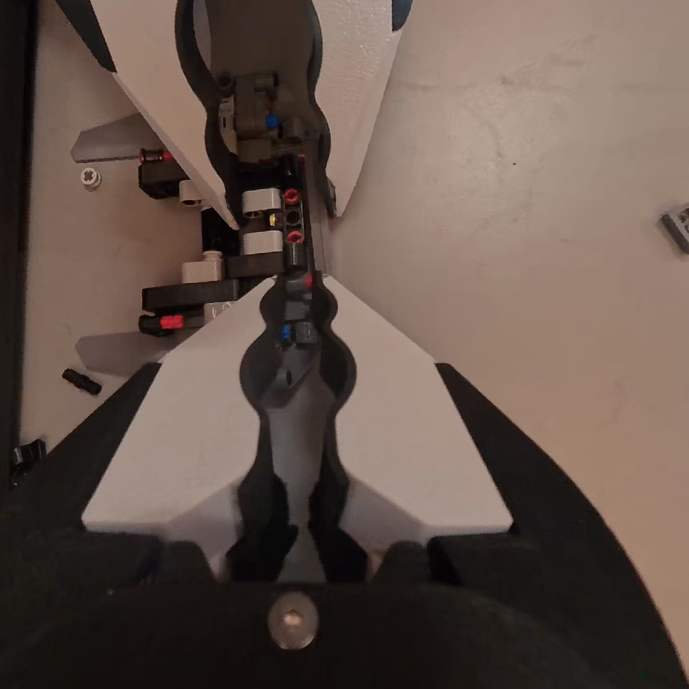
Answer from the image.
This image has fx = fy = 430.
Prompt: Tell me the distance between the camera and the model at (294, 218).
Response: 154 millimetres

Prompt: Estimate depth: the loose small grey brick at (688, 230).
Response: 157 millimetres

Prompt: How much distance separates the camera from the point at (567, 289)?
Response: 163 millimetres

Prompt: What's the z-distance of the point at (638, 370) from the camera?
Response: 161 millimetres

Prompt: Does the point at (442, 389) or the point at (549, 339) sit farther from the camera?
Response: the point at (549, 339)

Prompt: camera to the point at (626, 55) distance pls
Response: 163 millimetres

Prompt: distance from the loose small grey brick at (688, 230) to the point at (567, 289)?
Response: 41 millimetres

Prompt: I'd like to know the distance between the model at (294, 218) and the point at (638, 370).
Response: 131 millimetres

